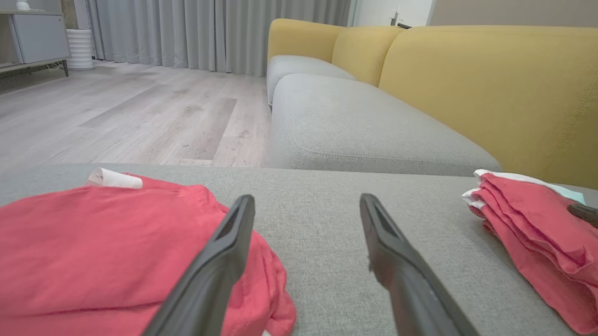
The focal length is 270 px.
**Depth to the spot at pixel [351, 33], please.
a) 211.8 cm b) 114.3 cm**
a)

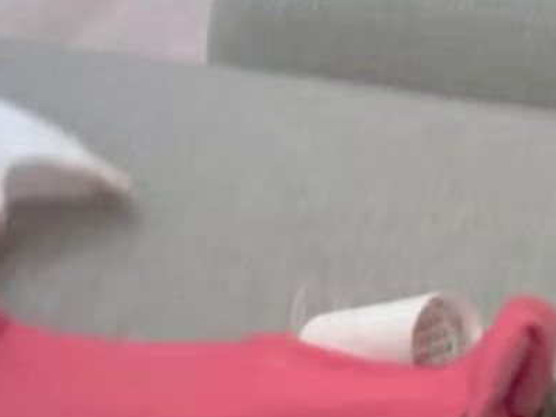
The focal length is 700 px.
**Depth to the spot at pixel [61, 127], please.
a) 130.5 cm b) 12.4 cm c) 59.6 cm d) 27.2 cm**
d)

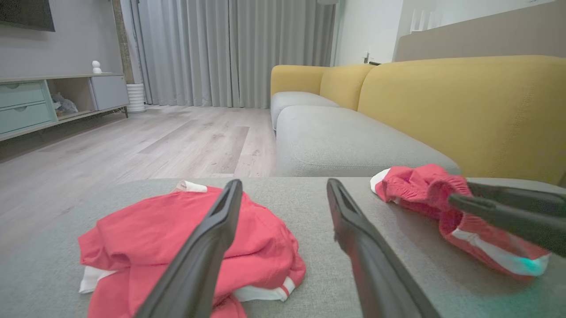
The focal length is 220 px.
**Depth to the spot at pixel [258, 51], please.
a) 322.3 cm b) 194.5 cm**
a)

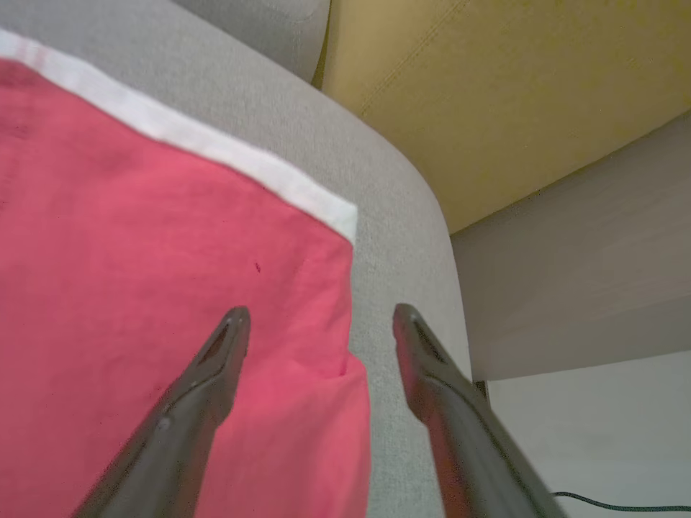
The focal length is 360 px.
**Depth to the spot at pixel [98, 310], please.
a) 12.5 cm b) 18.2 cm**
a)

